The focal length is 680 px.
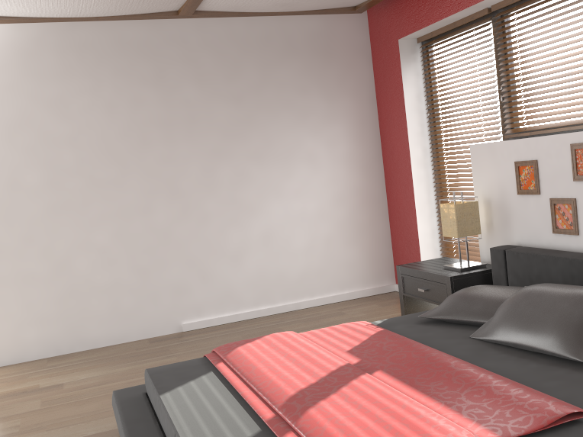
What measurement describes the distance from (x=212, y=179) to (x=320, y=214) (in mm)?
969

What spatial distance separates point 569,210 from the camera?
3.62 m

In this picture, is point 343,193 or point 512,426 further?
point 343,193

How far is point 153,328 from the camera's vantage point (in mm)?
5311

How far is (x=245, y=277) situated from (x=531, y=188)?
2.50 metres

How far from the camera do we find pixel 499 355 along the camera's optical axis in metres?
2.79

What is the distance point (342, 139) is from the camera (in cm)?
576

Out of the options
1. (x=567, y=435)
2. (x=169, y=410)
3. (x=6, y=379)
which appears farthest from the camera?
(x=6, y=379)

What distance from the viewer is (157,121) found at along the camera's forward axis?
5270mm

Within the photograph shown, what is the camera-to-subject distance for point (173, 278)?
17.5 feet

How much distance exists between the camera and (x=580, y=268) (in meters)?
3.34

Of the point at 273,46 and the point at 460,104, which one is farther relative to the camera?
the point at 273,46

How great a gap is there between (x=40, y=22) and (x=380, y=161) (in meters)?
2.88

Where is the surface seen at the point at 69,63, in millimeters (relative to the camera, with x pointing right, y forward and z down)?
(-1629, 5053, -1140)

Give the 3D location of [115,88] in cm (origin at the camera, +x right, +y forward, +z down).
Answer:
(-132, 516, -98)

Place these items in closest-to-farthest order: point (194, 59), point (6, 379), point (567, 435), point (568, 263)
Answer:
point (567, 435) → point (568, 263) → point (6, 379) → point (194, 59)

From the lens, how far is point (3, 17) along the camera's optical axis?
454 cm

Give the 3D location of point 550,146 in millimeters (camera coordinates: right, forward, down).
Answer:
(1437, 3696, -402)

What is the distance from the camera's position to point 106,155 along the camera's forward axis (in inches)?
203

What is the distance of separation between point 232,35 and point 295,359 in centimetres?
329

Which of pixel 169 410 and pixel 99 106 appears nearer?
pixel 169 410

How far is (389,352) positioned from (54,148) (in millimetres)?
3220

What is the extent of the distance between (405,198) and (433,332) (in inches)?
95.9
